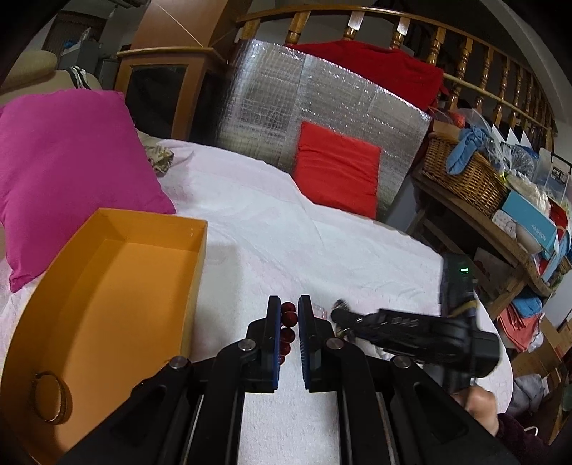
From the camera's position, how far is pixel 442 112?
0.671 metres

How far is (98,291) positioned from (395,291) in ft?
1.722

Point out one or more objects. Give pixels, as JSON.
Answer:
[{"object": "red bead bracelet", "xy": [288, 327]}]

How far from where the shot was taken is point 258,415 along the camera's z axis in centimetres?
17.1

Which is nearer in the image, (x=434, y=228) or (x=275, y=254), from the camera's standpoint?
(x=275, y=254)

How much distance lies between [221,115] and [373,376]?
1083 millimetres

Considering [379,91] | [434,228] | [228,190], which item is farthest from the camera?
[434,228]

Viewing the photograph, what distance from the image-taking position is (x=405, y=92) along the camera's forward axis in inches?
30.65

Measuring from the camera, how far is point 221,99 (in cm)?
81.4

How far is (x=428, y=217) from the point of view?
114.3 cm

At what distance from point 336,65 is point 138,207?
38.37 inches

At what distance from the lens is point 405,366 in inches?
2.40

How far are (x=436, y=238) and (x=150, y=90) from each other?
159.8cm

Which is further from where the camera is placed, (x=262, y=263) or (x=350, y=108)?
(x=350, y=108)

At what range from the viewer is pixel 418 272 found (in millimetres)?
539

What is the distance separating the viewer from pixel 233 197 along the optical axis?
0.546m

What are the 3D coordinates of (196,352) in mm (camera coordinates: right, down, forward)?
(-98, 118, 208)

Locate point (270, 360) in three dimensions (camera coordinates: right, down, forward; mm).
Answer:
(-6, 43, 74)
